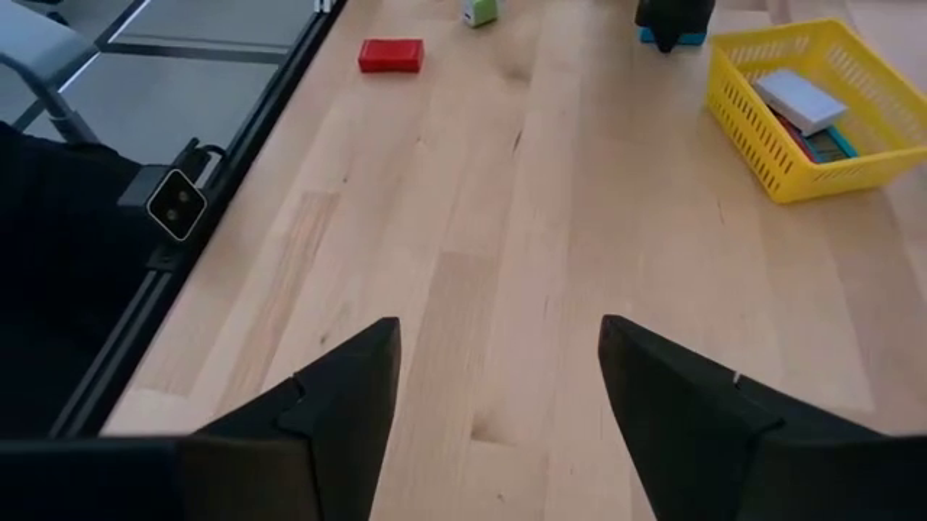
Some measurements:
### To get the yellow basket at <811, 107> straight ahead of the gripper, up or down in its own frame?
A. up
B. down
A

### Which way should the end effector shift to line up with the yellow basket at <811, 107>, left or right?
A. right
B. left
A

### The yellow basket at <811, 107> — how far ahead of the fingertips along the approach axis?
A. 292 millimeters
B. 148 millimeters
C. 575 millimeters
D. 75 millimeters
A

